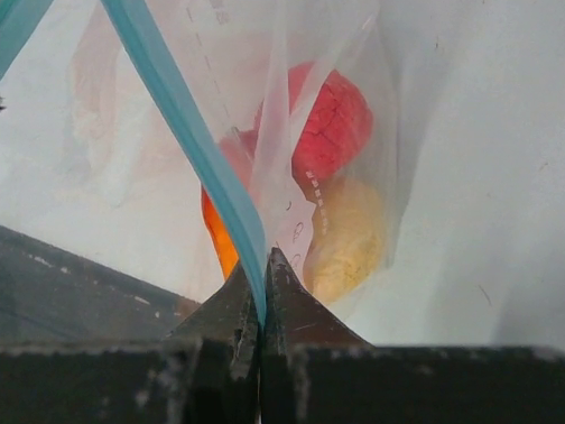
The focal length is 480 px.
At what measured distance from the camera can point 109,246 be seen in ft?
1.33

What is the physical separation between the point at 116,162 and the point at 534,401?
396mm

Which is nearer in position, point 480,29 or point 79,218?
point 480,29

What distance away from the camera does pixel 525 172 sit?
12.53 inches

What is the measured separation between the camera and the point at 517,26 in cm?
31.0

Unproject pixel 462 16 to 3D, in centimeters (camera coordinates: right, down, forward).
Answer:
(11.8, -12.9, 31.7)

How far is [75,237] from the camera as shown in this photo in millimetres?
412

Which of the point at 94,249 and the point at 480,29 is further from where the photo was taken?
the point at 94,249

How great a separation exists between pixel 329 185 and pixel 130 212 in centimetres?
18.2

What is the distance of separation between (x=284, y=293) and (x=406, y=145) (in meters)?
0.26

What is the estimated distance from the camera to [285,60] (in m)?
0.33

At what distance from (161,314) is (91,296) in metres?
0.07

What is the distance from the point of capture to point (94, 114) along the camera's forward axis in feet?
1.29

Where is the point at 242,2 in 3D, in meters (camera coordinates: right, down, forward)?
(-0.029, -0.150, 0.340)

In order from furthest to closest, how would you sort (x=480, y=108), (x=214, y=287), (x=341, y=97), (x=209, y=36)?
1. (x=214, y=287)
2. (x=209, y=36)
3. (x=480, y=108)
4. (x=341, y=97)

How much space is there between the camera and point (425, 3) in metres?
0.32

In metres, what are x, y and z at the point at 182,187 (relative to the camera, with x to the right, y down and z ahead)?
(-0.080, -0.019, 0.382)

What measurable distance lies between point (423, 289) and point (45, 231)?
32.0 centimetres

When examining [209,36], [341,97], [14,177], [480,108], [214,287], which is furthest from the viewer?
[14,177]

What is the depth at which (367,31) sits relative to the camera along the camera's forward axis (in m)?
0.33

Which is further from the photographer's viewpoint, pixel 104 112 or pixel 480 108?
pixel 104 112

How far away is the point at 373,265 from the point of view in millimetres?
342

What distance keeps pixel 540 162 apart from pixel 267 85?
186 millimetres
